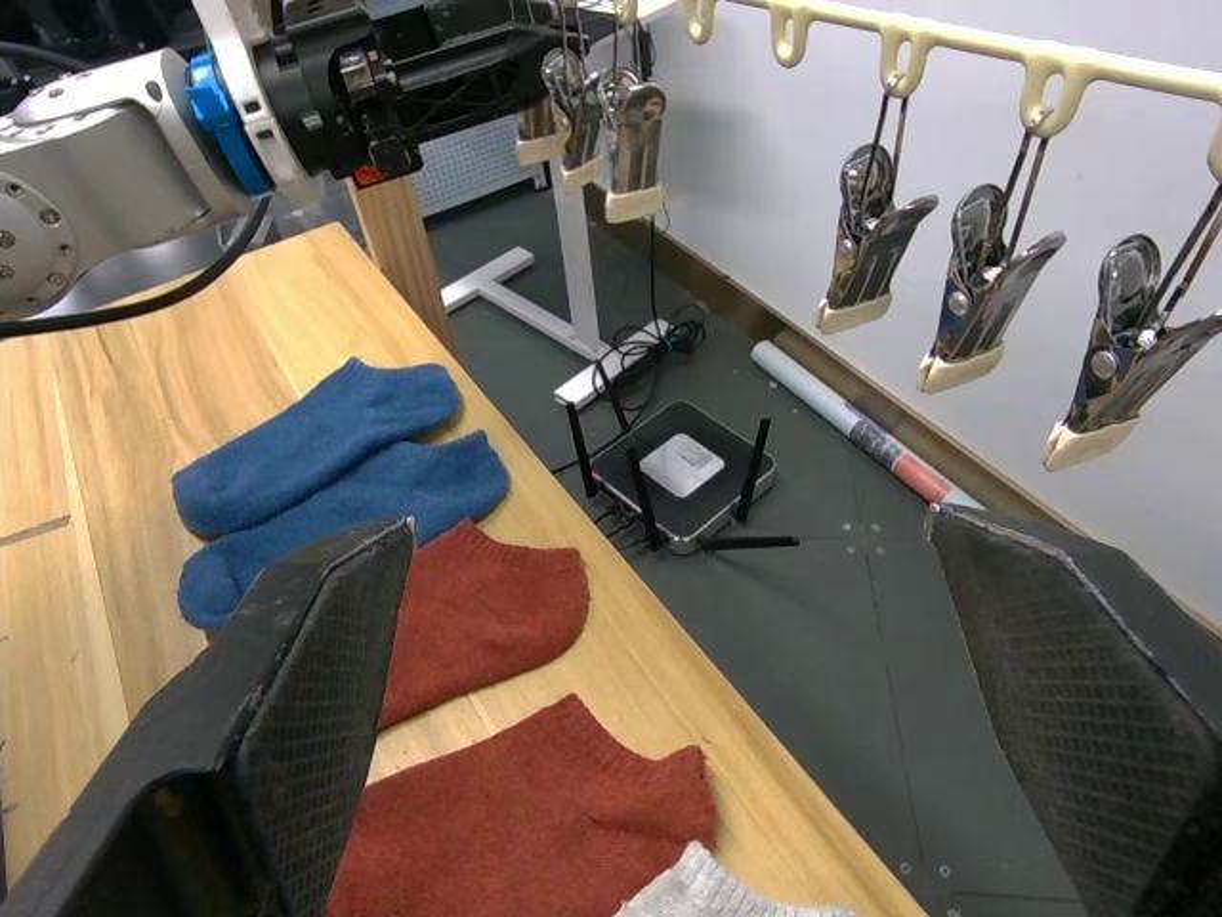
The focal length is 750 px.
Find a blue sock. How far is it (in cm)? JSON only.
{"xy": [363, 409], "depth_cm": 46.7}
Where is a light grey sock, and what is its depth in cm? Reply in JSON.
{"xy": [697, 887], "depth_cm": 27.5}
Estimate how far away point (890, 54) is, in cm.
20.3
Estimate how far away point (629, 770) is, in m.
0.31
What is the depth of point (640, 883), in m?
0.28
